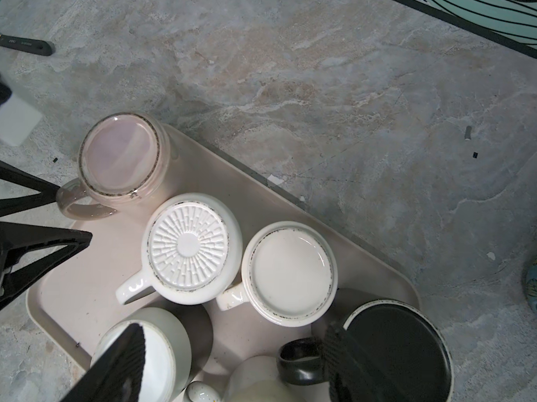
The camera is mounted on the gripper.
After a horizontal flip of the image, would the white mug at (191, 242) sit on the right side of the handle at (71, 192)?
no
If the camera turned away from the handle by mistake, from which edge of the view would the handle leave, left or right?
left
